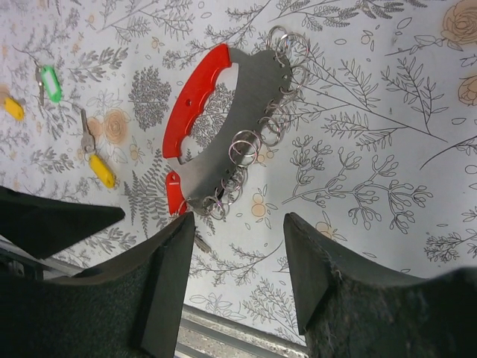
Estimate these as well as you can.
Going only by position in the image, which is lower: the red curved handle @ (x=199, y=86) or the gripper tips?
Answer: the gripper tips
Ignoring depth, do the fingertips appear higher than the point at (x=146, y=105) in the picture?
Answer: no
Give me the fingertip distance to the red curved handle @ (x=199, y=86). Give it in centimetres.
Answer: 15.7 centimetres
